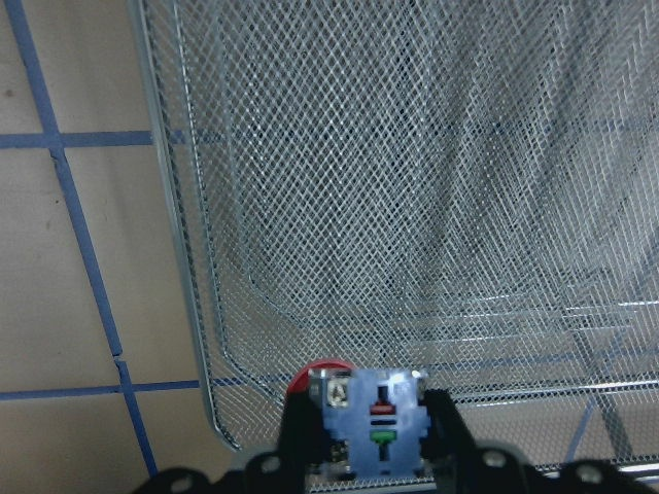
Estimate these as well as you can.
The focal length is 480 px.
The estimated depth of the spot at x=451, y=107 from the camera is 12.1in.
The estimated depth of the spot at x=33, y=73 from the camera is 11.8in.
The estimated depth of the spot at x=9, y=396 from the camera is 17.4in.
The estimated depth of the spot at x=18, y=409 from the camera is 17.8in.
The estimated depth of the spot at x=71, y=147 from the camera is 12.9in.
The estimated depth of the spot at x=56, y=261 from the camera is 14.7in.
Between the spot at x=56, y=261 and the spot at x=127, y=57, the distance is 6.8in.
